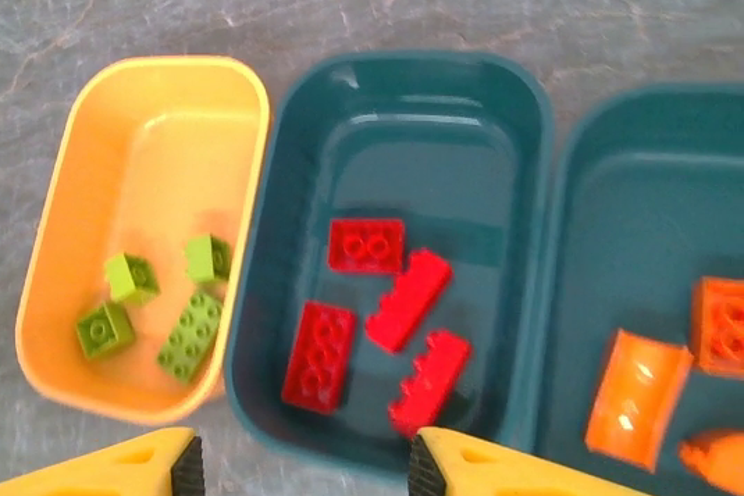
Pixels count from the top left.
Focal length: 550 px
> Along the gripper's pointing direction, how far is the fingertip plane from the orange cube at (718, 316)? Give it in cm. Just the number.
16.8
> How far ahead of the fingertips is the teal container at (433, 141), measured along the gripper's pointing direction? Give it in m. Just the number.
0.300
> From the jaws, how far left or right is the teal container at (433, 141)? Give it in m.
right: 0.088
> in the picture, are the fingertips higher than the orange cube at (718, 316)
no
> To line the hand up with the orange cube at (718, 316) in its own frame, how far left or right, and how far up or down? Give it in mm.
right: 215, down: 82
